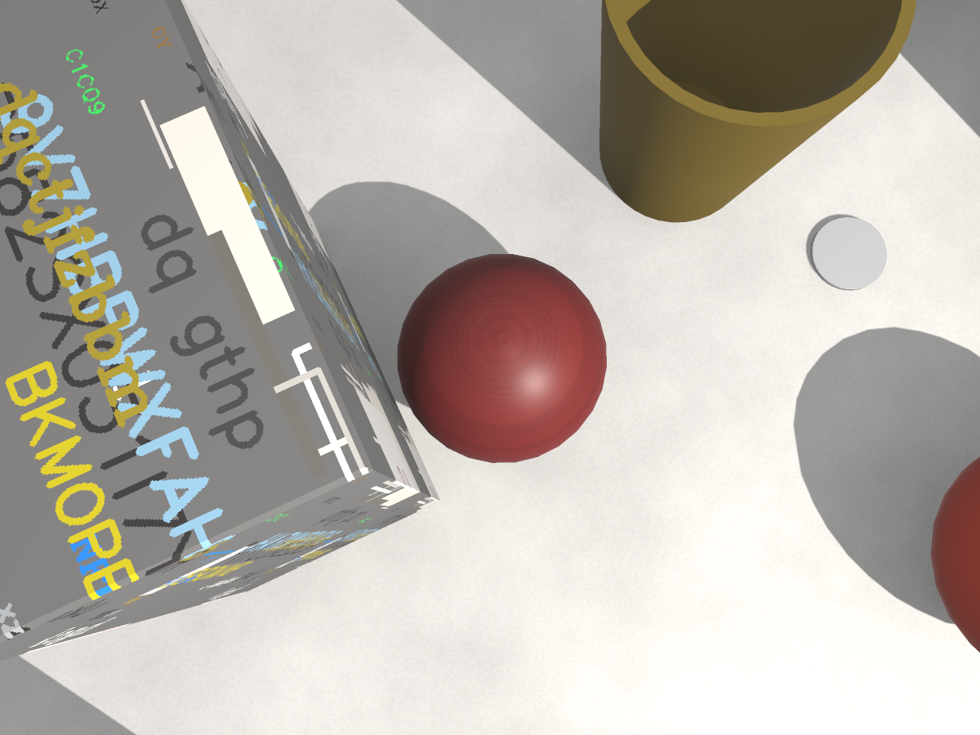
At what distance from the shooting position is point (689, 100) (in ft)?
0.670

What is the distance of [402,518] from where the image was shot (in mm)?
281

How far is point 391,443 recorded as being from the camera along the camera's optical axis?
0.183 metres

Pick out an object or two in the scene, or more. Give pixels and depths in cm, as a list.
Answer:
- coin (848,253): 29.8 cm

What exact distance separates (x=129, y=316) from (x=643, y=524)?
193 mm

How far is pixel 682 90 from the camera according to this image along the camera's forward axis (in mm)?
205

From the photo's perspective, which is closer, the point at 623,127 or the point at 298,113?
the point at 623,127

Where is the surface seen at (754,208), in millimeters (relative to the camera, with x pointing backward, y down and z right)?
(-302, -49, 82)

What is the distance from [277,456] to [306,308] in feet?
0.073

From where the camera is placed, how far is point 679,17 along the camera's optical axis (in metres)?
0.271

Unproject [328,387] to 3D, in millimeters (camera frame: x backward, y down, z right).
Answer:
(-124, 3, -20)

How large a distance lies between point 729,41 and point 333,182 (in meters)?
0.125

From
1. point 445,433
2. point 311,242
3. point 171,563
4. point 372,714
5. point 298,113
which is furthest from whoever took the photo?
point 298,113

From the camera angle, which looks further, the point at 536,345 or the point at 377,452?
the point at 536,345

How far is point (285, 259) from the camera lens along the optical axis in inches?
5.34

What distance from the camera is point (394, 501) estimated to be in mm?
196

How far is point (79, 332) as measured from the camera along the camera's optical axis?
125 mm

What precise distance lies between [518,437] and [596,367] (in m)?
0.027
